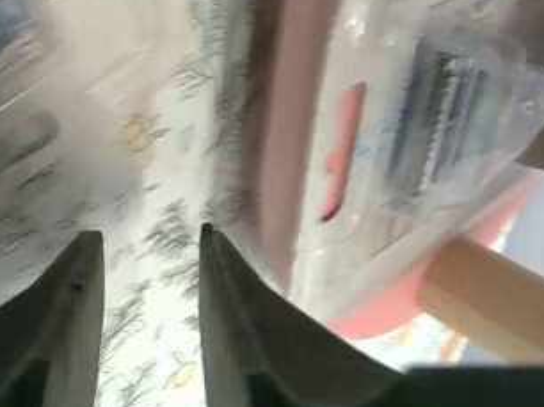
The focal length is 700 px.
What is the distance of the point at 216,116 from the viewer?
0.170m

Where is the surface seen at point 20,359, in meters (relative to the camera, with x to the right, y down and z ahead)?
(-0.029, 0.018, 0.078)

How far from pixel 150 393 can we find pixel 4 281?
3.15 inches

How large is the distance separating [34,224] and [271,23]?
74mm

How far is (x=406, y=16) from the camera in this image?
15.4 centimetres

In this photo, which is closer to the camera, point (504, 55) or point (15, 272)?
point (15, 272)

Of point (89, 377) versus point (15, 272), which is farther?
point (15, 272)

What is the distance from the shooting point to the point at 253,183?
19.6 cm

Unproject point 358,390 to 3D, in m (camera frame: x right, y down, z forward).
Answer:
(0.008, 0.018, 0.073)

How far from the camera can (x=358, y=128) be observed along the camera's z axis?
0.162 m

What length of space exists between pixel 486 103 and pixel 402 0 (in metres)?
0.041

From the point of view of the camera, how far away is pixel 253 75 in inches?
6.82

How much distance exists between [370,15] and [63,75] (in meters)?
0.063

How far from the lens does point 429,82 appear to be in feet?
0.552

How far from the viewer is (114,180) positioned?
0.153 m

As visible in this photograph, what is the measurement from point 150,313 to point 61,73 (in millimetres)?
82

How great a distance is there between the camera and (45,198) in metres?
0.139

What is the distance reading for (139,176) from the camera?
6.26 inches

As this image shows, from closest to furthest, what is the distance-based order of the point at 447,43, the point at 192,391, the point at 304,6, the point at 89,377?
the point at 89,377 < the point at 304,6 < the point at 447,43 < the point at 192,391

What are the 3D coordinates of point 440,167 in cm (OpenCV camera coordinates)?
(4.1, -0.9, 18.2)

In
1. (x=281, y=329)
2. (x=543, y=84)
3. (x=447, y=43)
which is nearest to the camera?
(x=281, y=329)

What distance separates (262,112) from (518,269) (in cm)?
11.1

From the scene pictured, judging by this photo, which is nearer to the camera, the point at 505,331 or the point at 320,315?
the point at 320,315
